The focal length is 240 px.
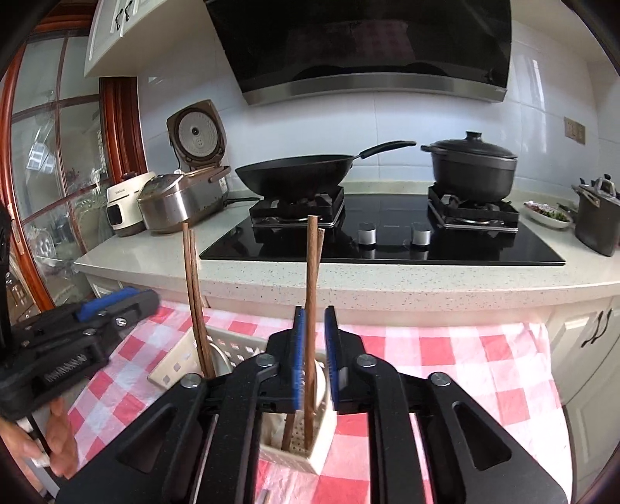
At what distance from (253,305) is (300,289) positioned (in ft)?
0.40

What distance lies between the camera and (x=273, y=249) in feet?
1.55

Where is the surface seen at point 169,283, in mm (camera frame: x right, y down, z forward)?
(-302, 57, 444)

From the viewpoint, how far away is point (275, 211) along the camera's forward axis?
22.37 inches

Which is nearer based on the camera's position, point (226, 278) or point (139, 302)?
point (139, 302)

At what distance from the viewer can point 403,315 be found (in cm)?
35.3

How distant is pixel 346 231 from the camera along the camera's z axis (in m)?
0.51

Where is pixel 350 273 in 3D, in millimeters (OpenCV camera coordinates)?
(61, 26, 373)

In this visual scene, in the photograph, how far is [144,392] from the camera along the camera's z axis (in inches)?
10.89

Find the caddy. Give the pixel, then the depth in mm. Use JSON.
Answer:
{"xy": [310, 453], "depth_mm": 132}

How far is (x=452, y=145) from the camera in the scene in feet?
1.38

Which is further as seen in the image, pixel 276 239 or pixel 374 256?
pixel 276 239

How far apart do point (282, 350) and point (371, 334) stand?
1.026 ft

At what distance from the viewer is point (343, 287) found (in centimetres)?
34.3

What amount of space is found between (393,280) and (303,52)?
67.7 centimetres

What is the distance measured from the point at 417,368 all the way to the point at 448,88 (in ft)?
2.55

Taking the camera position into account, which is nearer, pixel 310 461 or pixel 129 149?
pixel 310 461

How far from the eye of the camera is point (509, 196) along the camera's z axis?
0.65 meters
